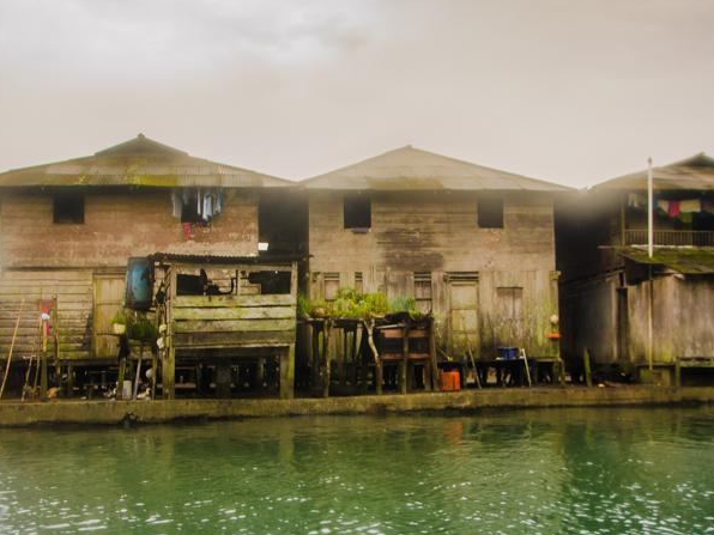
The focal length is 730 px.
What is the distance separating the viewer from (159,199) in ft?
70.5

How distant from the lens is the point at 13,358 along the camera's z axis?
66.4 ft

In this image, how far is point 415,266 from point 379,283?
48.7 inches

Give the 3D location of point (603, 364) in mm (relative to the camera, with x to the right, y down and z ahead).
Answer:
(8086, 3196, 23833)

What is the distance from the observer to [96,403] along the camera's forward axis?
1613cm

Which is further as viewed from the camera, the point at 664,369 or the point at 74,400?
the point at 664,369

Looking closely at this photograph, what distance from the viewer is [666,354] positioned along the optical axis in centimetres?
2121

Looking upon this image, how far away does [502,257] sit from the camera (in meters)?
22.4

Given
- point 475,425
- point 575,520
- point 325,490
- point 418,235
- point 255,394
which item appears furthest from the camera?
point 418,235

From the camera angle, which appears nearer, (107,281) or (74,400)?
(74,400)

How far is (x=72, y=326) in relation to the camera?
20.4 meters

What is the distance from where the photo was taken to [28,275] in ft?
68.0

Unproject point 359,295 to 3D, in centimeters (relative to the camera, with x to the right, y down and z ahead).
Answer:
(8, 78, 2047)

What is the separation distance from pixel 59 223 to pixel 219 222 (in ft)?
15.1

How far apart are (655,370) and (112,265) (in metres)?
16.4

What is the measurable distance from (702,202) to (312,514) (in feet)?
67.4

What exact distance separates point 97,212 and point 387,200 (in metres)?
8.59

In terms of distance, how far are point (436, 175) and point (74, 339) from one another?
11799 millimetres

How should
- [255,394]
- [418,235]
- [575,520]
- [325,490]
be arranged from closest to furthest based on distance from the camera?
[575,520], [325,490], [255,394], [418,235]

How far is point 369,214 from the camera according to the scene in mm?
22466

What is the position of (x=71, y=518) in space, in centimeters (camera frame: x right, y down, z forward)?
(-321, 282, 799)

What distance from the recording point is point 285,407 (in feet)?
55.6

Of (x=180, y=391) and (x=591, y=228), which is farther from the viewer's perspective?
(x=591, y=228)
